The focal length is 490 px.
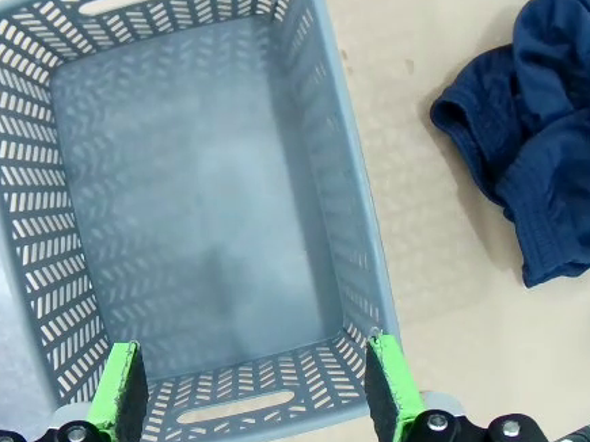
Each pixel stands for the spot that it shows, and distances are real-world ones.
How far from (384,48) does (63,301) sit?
1.072ft

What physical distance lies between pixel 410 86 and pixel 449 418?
0.343 m

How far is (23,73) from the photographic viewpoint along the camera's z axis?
0.320 meters

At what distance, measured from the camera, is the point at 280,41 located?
38.4 cm

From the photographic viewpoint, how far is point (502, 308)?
16.73 inches

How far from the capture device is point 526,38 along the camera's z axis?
36.0 centimetres

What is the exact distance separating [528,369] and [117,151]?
16.96 inches

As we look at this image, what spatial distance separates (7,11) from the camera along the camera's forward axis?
0.253 meters

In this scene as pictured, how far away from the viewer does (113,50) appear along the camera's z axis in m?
0.371

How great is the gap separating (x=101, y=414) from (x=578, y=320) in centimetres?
47.4

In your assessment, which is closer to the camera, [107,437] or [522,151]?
[107,437]

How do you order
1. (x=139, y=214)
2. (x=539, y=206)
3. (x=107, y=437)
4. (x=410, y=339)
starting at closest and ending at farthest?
(x=107, y=437), (x=539, y=206), (x=139, y=214), (x=410, y=339)

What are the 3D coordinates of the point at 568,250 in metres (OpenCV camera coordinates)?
(0.223, 0.024, 0.356)

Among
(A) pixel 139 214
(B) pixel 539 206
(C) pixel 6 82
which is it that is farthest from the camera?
(A) pixel 139 214

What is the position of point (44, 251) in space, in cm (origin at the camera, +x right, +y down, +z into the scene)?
(-17.4, 2.1, 30.9)

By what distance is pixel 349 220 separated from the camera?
1.047ft

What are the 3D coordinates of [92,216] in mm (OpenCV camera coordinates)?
(-166, -4, 379)

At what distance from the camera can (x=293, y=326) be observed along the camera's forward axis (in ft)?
1.319

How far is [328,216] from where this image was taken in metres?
0.375

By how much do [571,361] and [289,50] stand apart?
0.409 m

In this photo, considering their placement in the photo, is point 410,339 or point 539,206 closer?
point 539,206

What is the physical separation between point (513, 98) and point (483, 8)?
0.097m

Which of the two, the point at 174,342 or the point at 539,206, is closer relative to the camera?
the point at 539,206
